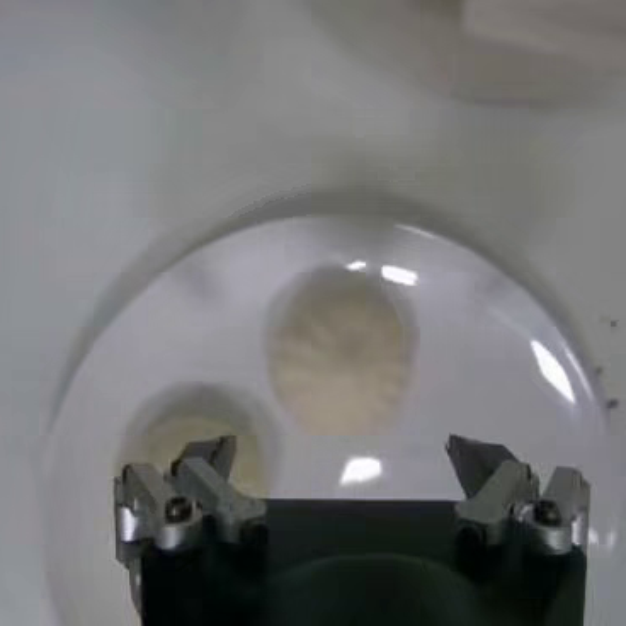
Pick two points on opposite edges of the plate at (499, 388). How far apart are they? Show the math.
True size ≈ 30.0 cm
Edges: (51, 433), (593, 389)
Apparent size = √((593 − 51)² + (433 − 389)²) = 544 px
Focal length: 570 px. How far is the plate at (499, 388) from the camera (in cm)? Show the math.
Distance = focal length × true size ÷ apparent size = 570 × 30.0 ÷ 544 = 31.4 cm
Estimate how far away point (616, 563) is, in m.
0.346
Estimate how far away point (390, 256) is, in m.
0.315
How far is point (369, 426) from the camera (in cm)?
32.7
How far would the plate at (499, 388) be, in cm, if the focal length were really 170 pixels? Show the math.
Distance = focal length × true size ÷ apparent size = 170 × 30.0 ÷ 544 = 9.4 cm
